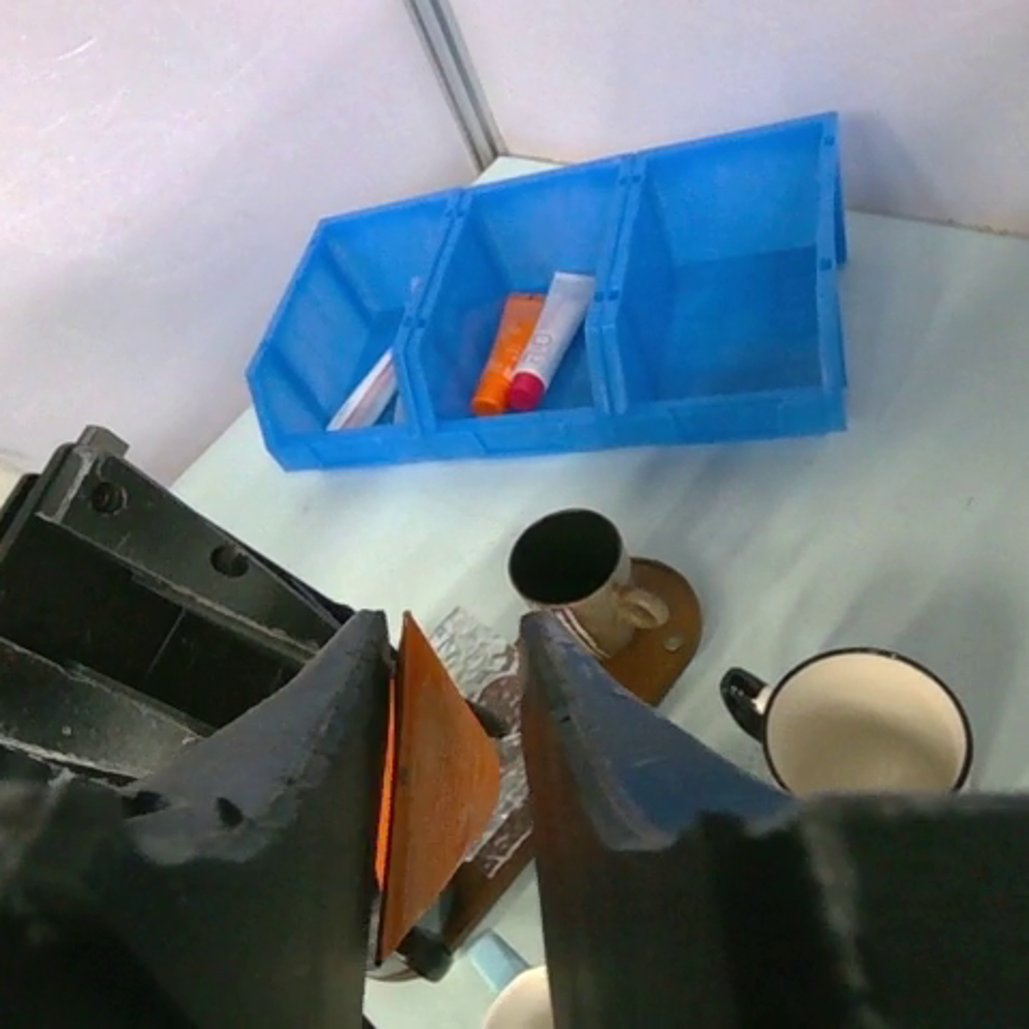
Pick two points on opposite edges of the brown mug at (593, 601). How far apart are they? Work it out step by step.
Physical size ≈ 9.0 cm
Opposite edges: (540, 519), (623, 646)
Size in the image = √((623 - 540)² + (646 - 519)²) = 152 px
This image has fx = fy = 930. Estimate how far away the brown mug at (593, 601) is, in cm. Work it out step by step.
Distance = focal length × physical size / size in the image = 930 × 9.0 / 152 = 55.1 cm
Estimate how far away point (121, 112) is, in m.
0.797
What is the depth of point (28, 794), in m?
0.034
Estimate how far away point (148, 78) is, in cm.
80.1
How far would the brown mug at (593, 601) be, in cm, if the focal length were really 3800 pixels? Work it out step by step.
Distance = focal length × physical size / size in the image = 3800 × 9.0 / 152 = 225.0 cm
